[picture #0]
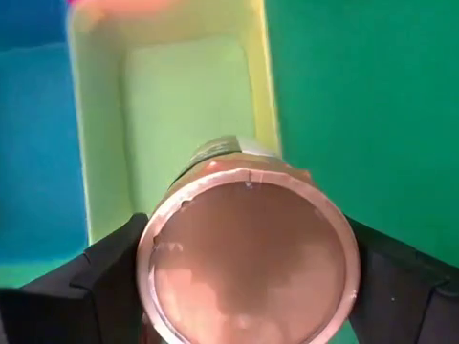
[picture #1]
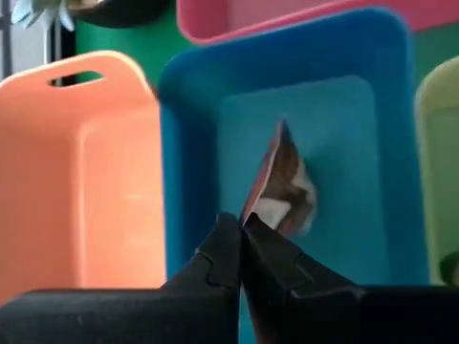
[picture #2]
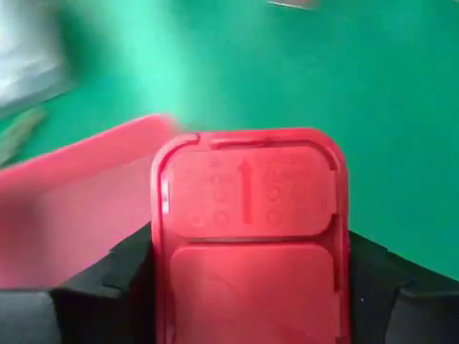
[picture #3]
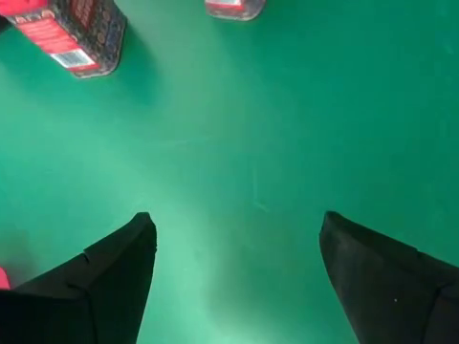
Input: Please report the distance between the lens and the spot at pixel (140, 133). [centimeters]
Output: 24.0
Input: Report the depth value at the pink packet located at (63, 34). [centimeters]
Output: 21.1
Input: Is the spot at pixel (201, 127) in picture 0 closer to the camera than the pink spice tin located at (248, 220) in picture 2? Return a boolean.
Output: false
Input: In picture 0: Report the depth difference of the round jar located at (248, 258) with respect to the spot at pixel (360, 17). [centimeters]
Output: -19.5
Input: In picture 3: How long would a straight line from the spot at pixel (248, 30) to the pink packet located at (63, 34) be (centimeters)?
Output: 13.8
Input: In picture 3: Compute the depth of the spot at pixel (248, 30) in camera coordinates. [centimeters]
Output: 24.9
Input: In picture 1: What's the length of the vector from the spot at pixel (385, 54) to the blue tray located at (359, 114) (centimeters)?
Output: 4.8
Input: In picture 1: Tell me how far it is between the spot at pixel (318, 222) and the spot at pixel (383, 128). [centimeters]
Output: 7.4
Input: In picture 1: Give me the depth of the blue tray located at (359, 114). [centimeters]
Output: 21.4
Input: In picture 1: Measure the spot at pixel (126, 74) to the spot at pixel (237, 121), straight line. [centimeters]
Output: 8.9
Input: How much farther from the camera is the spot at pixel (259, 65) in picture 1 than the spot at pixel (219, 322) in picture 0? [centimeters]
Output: 10.8
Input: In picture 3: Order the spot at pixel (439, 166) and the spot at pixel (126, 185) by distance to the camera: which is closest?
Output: spot at pixel (439, 166)
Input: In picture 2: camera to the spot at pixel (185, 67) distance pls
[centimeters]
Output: 32.4
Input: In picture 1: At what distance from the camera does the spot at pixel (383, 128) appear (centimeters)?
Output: 19.8
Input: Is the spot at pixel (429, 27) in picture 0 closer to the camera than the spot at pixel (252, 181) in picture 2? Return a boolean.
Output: false
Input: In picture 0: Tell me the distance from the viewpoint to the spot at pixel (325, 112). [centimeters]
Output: 28.5
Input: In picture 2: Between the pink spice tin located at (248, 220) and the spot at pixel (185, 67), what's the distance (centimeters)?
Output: 27.4
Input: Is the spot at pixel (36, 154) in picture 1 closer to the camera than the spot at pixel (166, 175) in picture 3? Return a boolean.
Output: false
